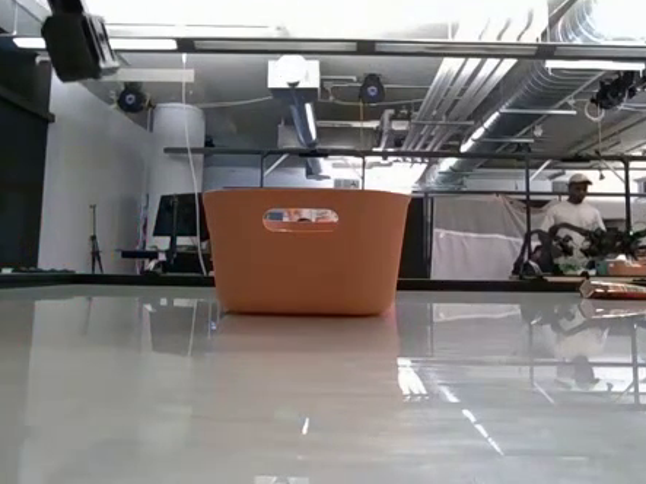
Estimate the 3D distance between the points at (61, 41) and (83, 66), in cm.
1.5
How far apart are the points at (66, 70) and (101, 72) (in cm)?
1.7
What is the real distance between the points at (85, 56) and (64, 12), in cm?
2.2
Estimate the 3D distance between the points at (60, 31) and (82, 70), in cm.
2.0
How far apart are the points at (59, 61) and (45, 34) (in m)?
0.014
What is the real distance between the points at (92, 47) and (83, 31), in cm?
0.8
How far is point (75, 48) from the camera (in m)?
0.245
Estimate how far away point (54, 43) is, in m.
0.243
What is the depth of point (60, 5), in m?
0.238
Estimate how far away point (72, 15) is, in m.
0.243
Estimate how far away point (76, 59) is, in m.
0.247
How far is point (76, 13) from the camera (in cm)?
24.4
